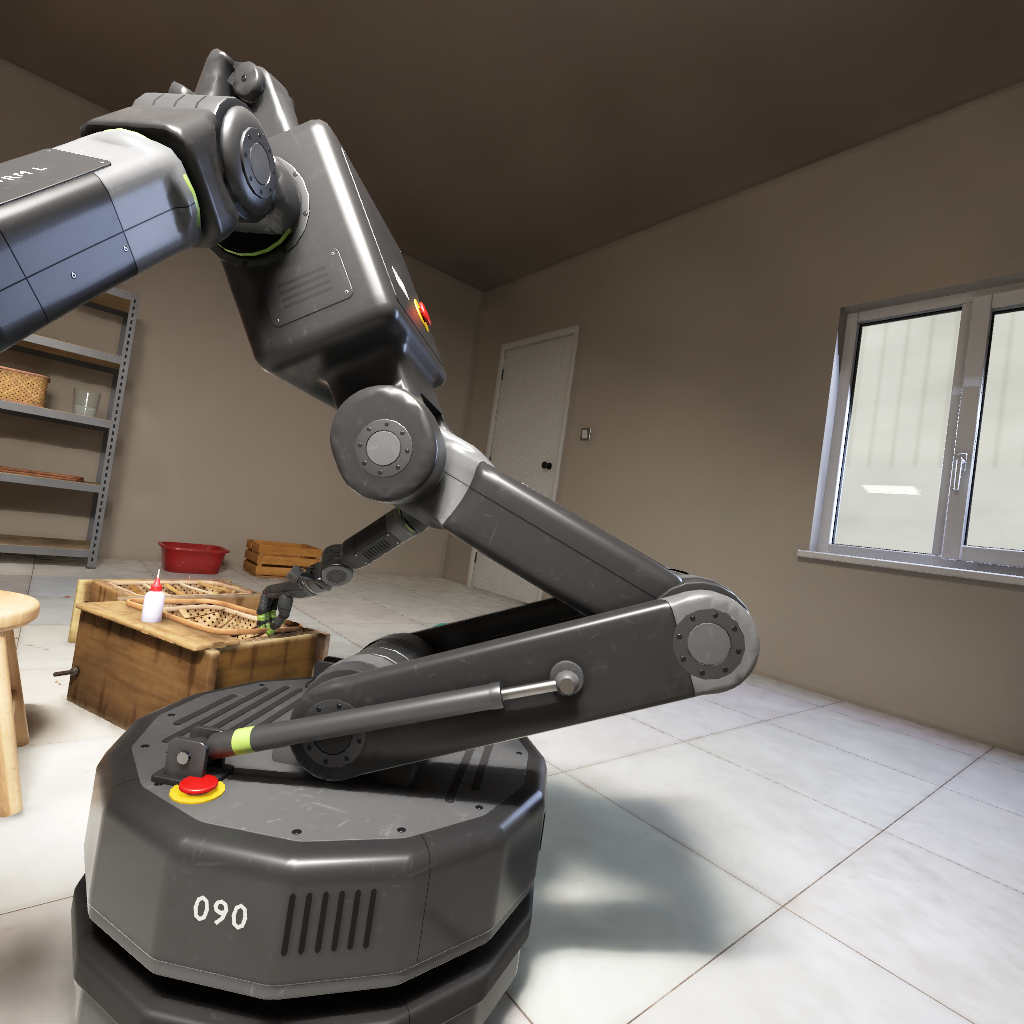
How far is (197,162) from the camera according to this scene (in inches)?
17.38

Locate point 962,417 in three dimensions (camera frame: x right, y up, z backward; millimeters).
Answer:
(1850, 388, -2254)

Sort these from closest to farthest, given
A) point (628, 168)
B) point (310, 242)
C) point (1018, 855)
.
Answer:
point (310, 242)
point (1018, 855)
point (628, 168)

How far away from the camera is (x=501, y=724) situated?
1.805ft

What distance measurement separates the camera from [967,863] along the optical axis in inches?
43.96

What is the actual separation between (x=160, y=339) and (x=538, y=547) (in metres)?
3.77

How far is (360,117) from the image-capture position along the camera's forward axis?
2946 millimetres

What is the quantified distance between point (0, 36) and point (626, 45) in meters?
3.10

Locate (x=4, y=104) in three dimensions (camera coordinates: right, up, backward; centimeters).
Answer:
(-269.3, 216.2, -291.3)

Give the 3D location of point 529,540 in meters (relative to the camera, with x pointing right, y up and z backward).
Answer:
(0.019, -0.031, -0.594)

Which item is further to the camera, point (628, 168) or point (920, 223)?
point (628, 168)

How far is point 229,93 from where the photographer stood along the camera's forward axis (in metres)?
0.74

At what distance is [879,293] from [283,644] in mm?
2828

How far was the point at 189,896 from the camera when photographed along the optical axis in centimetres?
45.2

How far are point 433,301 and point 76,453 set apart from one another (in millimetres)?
2764

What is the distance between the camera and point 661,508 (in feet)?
10.60

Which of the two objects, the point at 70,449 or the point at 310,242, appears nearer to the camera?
the point at 310,242

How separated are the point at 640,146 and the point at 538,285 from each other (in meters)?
1.58

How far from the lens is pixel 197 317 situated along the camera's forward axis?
3546 mm

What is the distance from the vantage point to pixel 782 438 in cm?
274.1

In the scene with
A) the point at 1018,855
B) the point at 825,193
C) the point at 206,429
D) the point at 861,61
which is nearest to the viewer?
the point at 1018,855

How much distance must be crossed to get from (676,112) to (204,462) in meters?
3.38
